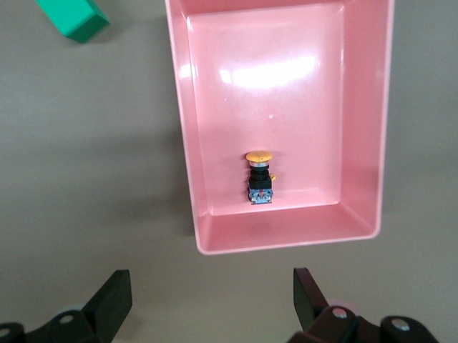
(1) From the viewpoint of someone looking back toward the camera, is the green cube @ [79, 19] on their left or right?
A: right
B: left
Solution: A
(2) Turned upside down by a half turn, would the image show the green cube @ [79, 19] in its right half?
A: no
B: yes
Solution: B
